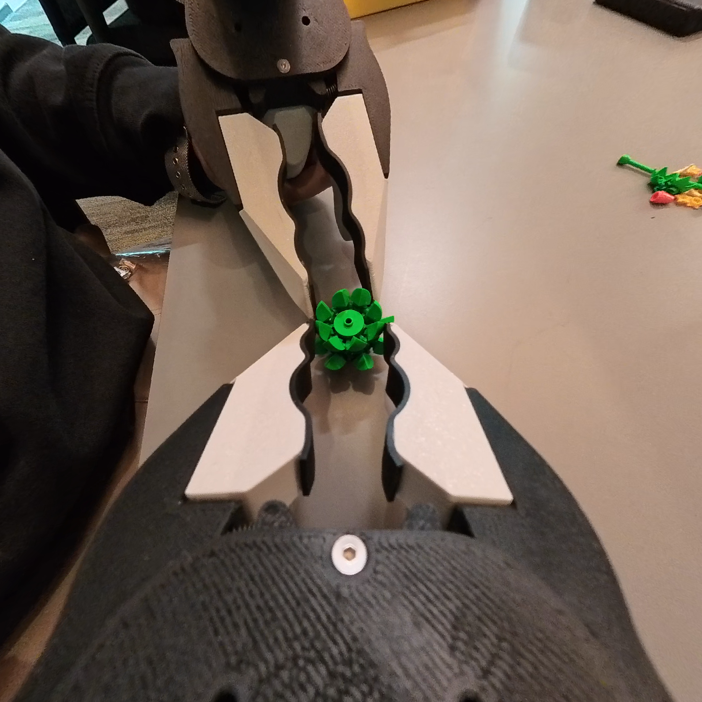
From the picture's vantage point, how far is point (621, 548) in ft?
0.427

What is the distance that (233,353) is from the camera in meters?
0.188

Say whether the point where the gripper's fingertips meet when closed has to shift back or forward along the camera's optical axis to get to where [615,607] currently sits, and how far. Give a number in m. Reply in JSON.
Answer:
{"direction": "back", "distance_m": 0.105}

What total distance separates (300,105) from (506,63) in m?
0.320

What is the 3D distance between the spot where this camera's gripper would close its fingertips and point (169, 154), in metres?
0.216

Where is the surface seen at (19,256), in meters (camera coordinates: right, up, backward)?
(-0.179, 0.051, -0.159)

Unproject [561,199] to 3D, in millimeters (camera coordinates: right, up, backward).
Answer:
(162, 116, -226)

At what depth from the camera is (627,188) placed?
0.226 m

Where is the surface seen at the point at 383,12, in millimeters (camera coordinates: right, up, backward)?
(45, 468, -407)

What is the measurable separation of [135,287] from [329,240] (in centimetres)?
18.1

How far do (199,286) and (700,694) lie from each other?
315 millimetres

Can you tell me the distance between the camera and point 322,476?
0.152 meters

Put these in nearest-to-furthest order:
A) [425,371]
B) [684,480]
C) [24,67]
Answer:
[425,371] < [684,480] < [24,67]

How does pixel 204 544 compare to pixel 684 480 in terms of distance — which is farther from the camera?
pixel 684 480

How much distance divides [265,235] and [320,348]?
0.062 m

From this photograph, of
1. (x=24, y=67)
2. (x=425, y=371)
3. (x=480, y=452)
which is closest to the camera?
(x=480, y=452)

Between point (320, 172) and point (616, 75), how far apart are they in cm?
33.9

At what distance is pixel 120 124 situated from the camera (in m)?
0.226

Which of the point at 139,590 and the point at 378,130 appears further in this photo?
the point at 378,130

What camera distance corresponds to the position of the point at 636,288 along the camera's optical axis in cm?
18.8

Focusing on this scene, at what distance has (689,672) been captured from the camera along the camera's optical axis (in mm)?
112

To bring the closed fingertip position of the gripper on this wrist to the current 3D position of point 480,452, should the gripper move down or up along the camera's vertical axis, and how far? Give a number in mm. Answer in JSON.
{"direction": "down", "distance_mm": 39}

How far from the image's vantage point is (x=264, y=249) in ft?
0.479

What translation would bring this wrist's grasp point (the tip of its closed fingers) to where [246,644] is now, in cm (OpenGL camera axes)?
(-1.4, -5.5, 11.2)

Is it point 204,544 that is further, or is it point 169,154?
point 169,154

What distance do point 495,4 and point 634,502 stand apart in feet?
1.931

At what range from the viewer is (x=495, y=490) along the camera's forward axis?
0.209 feet
